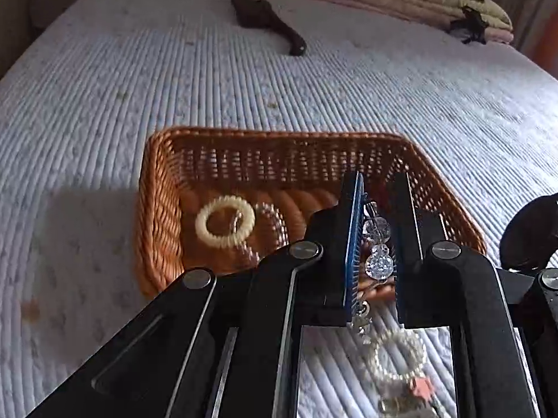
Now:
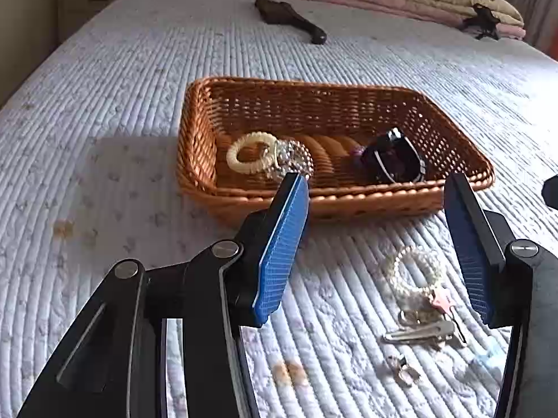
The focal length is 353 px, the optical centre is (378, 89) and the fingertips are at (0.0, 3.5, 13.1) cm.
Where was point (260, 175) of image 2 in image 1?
[231, 251]
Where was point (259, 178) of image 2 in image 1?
[230, 254]
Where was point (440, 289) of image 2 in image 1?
[421, 374]
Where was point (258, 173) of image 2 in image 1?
[229, 249]
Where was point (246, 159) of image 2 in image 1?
[216, 229]
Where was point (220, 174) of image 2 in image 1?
[186, 247]
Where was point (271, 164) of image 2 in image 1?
[244, 238]
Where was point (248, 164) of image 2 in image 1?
[219, 238]
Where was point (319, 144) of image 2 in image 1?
[295, 203]
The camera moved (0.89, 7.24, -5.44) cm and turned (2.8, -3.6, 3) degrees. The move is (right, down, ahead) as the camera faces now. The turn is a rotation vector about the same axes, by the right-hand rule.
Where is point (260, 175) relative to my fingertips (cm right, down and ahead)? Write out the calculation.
In image 1: (231, 251)
Lens distortion: too large to triangulate
Depth: about 30.8 cm
Right of the camera: about -10.9 cm
Down from the camera: about 8.0 cm
From the fingertips = (right, down, depth) - fingertips = (-10.9, 8.0, 30.8) - (0.0, 3.5, 13.1) = (-10.9, 4.5, 17.7) cm
Would the fingertips close on that exact spot? no
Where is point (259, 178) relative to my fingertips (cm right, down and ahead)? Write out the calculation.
In image 1: (230, 254)
Lens distortion: too large to triangulate
Depth: about 30.5 cm
Right of the camera: about -11.0 cm
Down from the camera: about 8.3 cm
From the fingertips = (right, down, depth) - fingertips = (-11.0, 8.3, 30.5) - (0.0, 3.5, 13.1) = (-11.0, 4.8, 17.4) cm
Would the fingertips close on that exact spot? no
